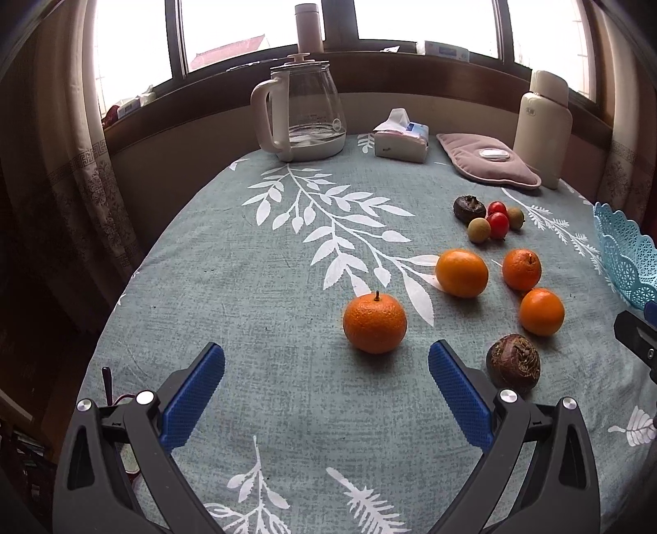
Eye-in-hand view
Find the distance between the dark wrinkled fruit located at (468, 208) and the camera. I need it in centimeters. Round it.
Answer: 25
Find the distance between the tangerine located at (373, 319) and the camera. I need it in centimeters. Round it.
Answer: 14
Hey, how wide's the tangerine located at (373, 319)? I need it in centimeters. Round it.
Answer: 4
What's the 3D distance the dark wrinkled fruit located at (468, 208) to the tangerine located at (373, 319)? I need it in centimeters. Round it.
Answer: 20
